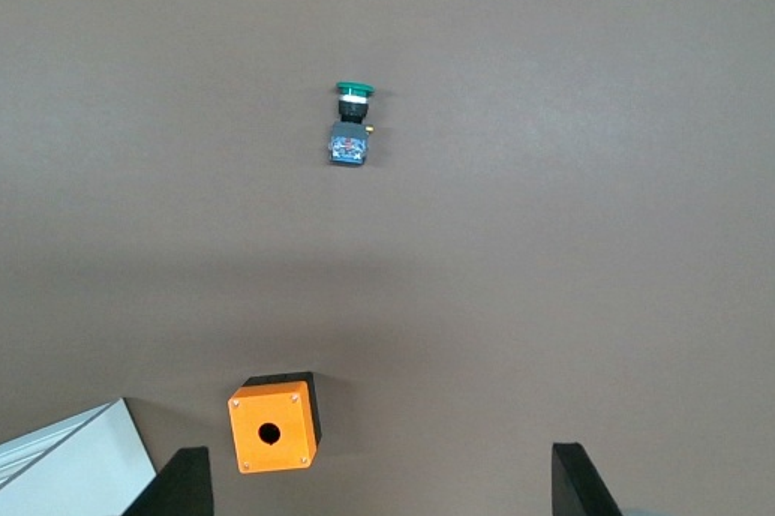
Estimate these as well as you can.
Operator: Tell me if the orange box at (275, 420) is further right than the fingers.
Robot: no
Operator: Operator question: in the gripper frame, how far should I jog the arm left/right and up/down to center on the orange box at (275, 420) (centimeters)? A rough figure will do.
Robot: left: 13 centimeters / down: 16 centimeters
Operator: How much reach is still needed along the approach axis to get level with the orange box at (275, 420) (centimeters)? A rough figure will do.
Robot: approximately 39 centimeters
